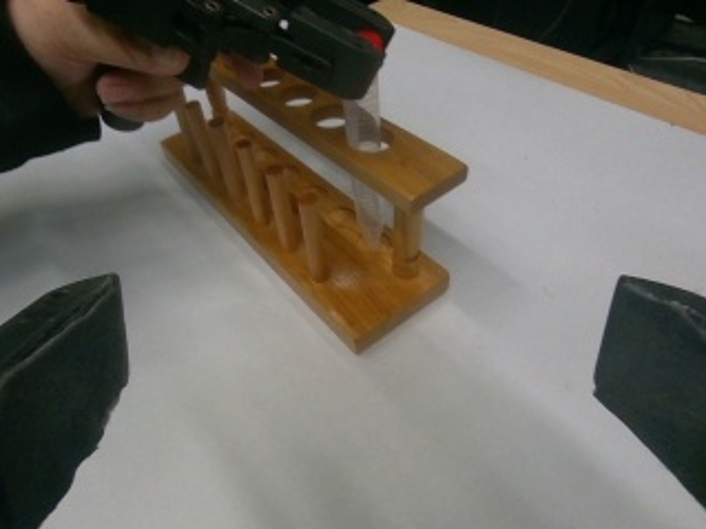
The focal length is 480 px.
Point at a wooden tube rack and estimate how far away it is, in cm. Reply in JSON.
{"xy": [366, 286], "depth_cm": 26.0}
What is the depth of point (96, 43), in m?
0.212
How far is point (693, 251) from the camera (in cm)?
27.5
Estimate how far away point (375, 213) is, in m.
0.258
